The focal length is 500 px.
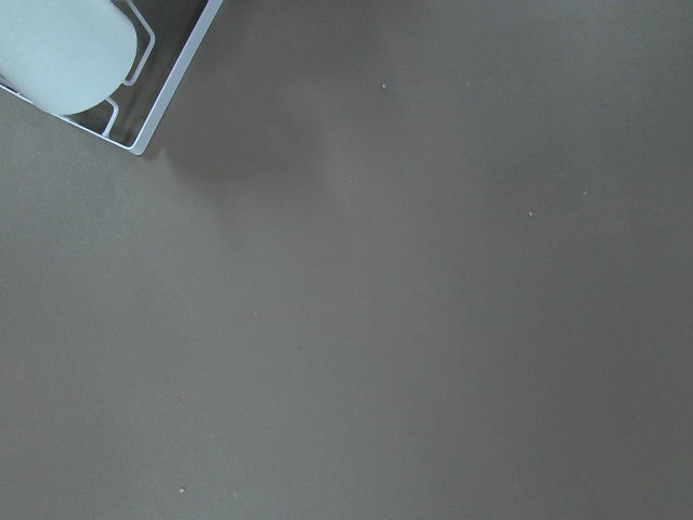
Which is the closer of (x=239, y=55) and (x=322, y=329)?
(x=322, y=329)

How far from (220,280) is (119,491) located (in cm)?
16.4

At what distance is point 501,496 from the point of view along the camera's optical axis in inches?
13.01

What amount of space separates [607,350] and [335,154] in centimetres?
22.9

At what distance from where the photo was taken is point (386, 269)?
352mm

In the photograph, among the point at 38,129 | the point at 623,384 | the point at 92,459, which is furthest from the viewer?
the point at 38,129

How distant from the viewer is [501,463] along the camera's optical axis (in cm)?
33.2

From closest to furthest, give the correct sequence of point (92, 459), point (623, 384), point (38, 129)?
point (623, 384)
point (92, 459)
point (38, 129)

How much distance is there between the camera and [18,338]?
37.1cm

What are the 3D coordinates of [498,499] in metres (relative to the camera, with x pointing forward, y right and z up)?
(0.330, 0.100, -0.156)

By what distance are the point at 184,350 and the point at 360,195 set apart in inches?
6.56

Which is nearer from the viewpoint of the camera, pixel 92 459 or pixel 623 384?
pixel 623 384

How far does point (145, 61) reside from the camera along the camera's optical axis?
0.38 metres

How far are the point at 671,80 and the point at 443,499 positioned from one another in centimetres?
32.7

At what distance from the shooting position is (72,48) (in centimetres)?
26.3

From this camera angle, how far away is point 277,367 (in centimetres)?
35.2

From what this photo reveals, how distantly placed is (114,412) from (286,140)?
0.23 metres

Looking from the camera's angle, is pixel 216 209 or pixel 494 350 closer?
pixel 494 350

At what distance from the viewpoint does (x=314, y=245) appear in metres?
0.36

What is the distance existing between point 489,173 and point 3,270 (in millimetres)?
365

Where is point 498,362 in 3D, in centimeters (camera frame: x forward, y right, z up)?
(33.9, 10.2, -6.7)

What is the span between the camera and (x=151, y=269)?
367mm

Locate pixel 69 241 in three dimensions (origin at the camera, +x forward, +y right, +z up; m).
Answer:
(0.375, -0.206, 0.016)
